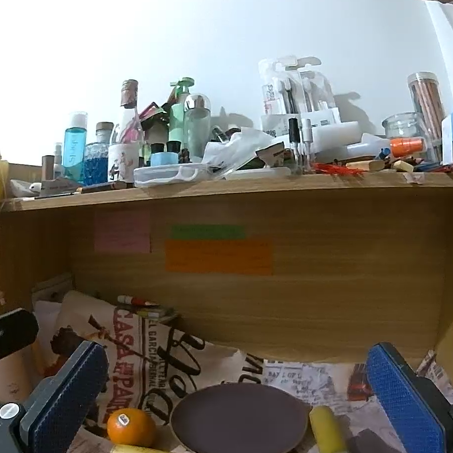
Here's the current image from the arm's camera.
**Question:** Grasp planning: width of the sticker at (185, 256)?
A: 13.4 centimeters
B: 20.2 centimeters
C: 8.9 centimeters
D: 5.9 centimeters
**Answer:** D

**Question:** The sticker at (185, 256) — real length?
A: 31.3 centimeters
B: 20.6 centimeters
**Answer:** B

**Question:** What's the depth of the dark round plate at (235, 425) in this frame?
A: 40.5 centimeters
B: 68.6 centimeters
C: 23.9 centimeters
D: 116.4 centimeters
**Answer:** A

